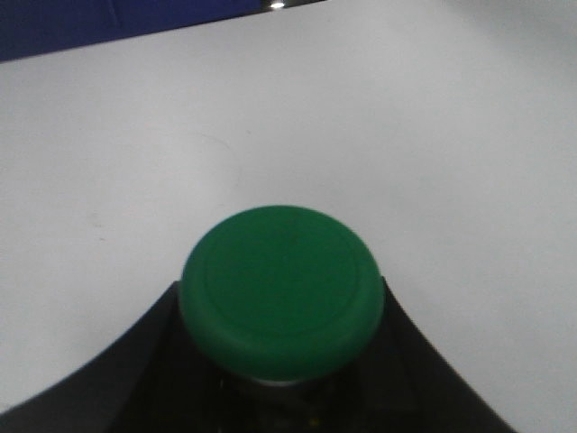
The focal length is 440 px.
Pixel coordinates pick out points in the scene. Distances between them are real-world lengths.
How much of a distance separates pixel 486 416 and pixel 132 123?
22.2cm

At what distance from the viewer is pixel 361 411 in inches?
2.77

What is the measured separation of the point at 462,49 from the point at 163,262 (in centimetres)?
22.9

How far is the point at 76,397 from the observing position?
6.6 centimetres

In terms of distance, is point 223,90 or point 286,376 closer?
point 286,376

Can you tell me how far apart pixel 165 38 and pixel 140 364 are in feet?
0.824

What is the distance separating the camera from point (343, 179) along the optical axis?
0.750 feet

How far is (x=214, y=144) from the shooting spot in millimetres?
236

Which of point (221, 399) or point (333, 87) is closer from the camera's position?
point (221, 399)

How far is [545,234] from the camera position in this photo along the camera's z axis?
213 mm

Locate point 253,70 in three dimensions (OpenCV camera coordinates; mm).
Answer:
(-14, -77, 271)

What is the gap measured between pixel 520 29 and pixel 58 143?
0.293 meters

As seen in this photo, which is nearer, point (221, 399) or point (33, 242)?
point (221, 399)

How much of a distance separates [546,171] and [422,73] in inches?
3.61

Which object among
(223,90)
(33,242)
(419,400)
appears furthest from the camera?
(223,90)

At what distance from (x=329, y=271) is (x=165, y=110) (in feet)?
0.638

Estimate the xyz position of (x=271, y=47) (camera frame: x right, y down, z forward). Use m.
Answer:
(-0.003, -0.095, 0.283)

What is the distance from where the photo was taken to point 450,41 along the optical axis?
0.955 feet

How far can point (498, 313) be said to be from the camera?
0.632ft

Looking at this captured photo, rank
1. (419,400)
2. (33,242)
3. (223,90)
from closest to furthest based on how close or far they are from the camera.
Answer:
(419,400) < (33,242) < (223,90)

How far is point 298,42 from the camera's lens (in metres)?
0.287

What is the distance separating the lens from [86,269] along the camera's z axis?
7.77 inches

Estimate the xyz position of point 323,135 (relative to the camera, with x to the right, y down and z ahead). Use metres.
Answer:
(0.026, -0.034, 0.245)
